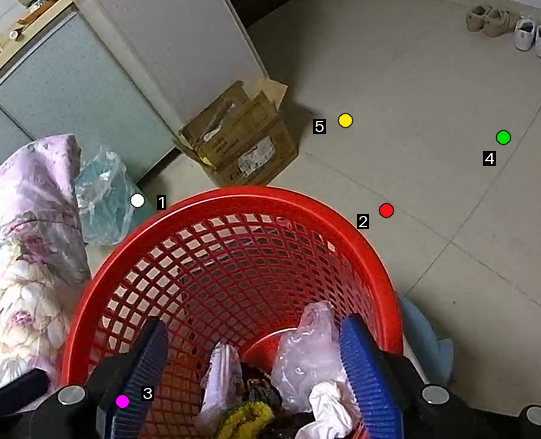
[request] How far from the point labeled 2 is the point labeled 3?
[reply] 938 mm.
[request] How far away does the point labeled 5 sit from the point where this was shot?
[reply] 1193 mm.
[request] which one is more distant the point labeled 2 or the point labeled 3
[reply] The point labeled 2.
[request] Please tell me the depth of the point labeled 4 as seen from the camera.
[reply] 922 mm.
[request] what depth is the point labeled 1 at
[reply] 1122 mm.
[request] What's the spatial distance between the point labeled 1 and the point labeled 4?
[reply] 1148 mm.
